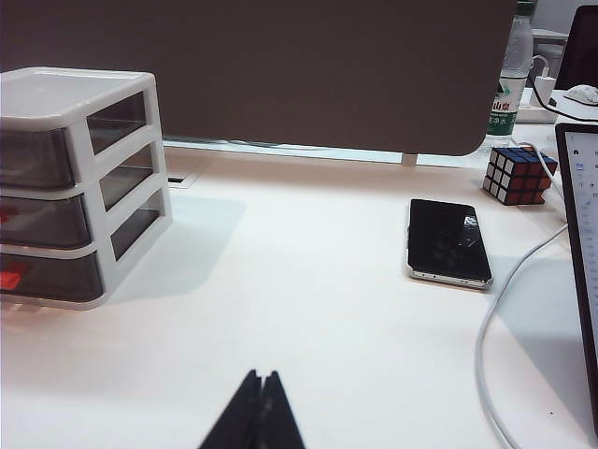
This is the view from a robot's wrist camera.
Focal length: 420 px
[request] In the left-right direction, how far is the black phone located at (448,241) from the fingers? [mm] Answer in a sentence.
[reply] The lateral offset of the black phone located at (448,241) from the gripper fingertips is 153 millimeters to the right.
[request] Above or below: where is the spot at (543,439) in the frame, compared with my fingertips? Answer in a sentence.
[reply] The spot at (543,439) appears below the fingertips in the frame.
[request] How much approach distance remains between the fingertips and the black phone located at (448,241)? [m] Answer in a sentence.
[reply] Looking down the gripper's axis, the fingertips are behind the black phone located at (448,241) by 0.312 meters.
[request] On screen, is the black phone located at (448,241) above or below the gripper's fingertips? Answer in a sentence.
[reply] The black phone located at (448,241) appears above the gripper's fingertips in the image.
